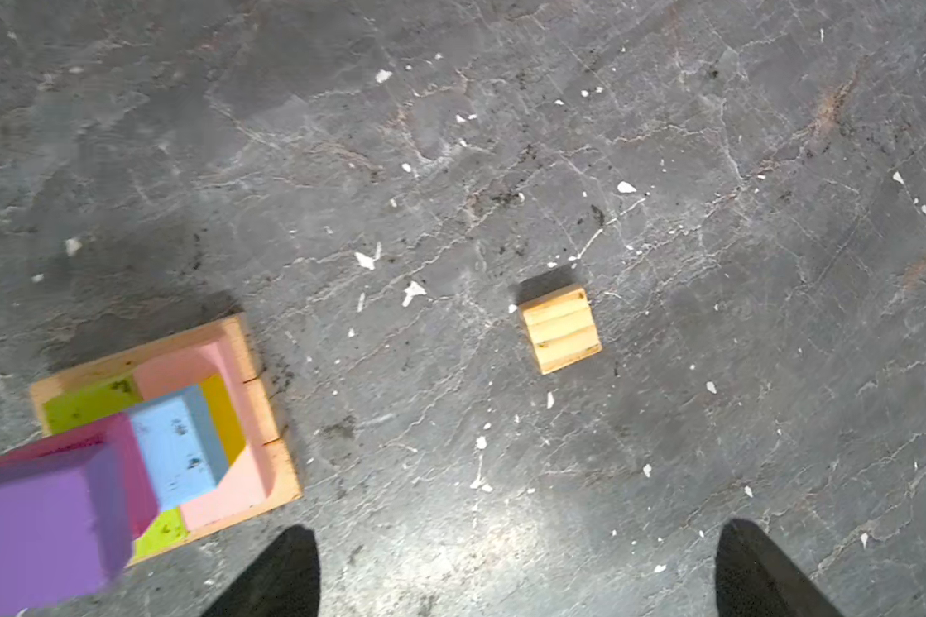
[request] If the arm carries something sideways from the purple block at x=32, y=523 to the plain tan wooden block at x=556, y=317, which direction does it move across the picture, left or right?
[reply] right
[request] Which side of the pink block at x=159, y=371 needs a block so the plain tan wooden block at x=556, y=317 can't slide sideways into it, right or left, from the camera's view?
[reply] right
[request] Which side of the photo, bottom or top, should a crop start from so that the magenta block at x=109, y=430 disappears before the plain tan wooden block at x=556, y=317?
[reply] bottom
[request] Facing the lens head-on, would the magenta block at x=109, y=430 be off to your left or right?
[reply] right
